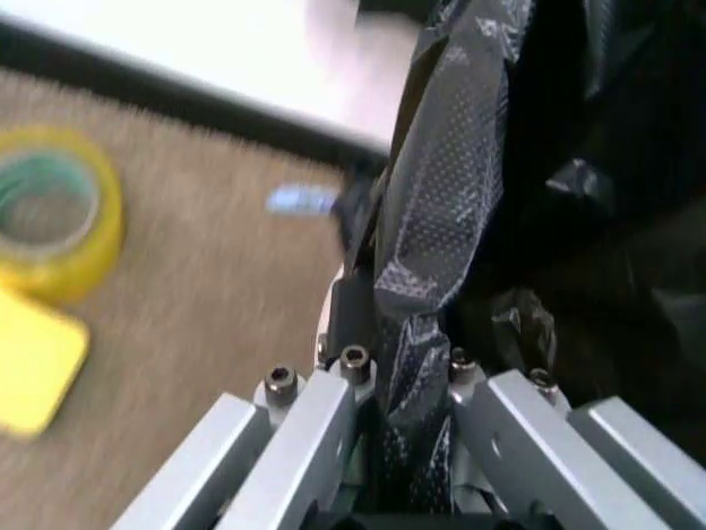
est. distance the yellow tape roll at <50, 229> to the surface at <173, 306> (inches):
4.8
